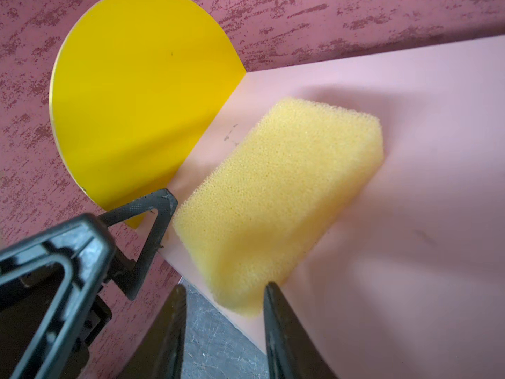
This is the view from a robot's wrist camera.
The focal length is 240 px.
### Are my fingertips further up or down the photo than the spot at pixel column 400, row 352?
Up

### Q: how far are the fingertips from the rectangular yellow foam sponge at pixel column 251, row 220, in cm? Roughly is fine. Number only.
4

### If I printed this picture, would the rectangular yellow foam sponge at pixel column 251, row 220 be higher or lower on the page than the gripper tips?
Higher

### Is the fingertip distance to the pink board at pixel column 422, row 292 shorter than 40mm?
No

